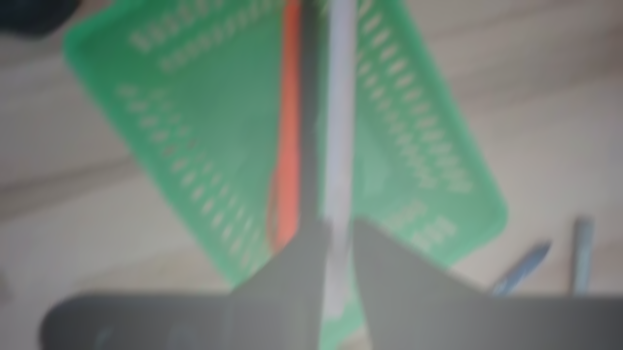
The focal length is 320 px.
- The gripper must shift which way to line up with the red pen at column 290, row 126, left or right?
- left
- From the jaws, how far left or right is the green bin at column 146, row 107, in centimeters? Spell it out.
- left: eight centimetres
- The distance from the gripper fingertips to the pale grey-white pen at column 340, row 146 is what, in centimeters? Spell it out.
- three centimetres
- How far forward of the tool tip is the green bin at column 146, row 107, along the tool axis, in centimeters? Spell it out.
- four centimetres
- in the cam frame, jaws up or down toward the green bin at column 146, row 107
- up
